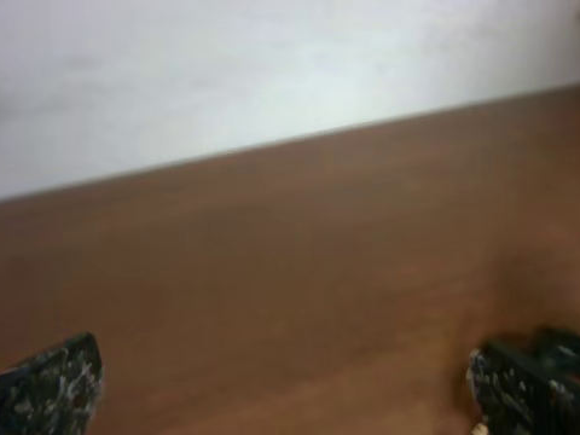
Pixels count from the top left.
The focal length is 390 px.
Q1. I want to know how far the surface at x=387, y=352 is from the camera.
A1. Looks like 34.5 cm.

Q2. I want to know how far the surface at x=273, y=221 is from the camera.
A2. Looks like 50.5 cm.

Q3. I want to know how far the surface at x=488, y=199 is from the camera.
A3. Looks like 51.8 cm.

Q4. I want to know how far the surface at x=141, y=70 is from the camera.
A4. Looks like 54.7 cm.

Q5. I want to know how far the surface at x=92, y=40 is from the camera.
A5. Looks like 50.9 cm.

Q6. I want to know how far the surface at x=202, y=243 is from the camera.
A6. Looks like 47.9 cm.

